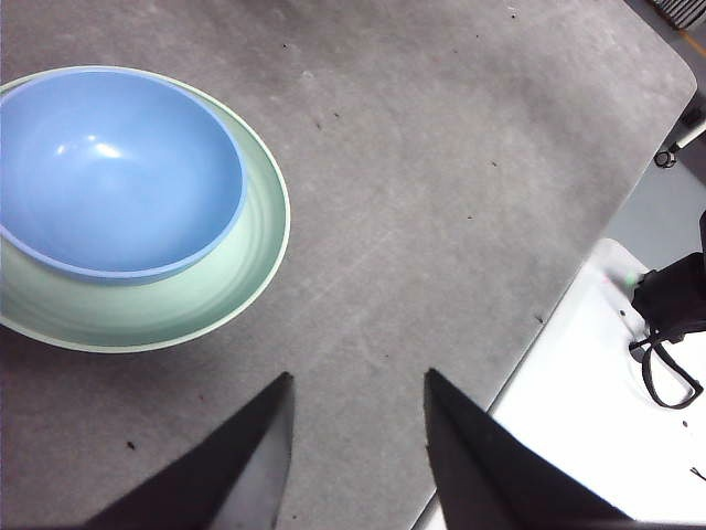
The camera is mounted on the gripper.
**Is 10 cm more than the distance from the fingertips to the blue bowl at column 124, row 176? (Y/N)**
N

